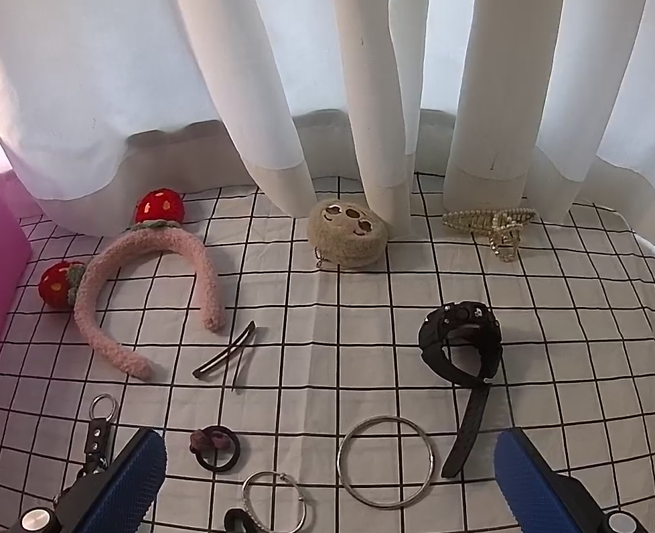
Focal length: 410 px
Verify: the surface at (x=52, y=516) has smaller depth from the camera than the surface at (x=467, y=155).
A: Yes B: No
A
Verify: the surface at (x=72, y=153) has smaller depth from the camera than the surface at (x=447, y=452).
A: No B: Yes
A
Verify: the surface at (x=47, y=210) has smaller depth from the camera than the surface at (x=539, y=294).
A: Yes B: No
B
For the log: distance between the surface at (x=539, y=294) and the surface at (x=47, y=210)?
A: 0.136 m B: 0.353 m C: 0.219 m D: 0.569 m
D
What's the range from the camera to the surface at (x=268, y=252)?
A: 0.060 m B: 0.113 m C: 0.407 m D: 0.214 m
C
